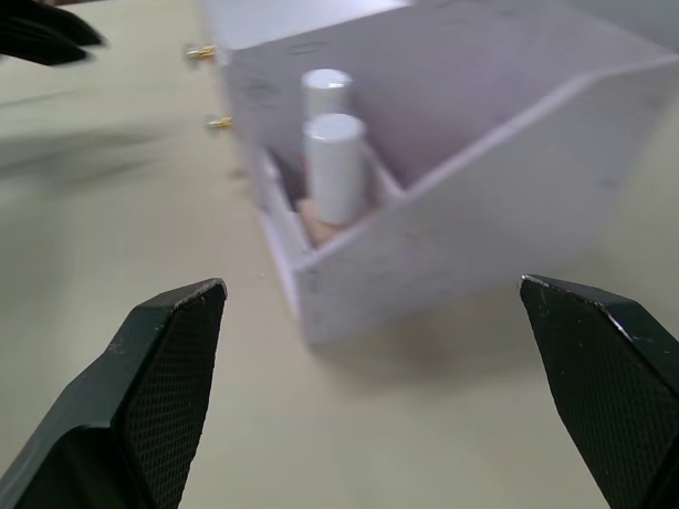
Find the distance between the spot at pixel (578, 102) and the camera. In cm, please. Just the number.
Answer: 18.1
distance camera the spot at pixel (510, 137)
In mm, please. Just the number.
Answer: 182
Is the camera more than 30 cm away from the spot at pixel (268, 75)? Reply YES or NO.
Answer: NO
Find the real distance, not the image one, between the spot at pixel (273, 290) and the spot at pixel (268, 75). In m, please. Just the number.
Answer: 0.125
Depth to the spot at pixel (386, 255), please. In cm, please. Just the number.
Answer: 20.8
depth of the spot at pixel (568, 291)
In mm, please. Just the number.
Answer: 83
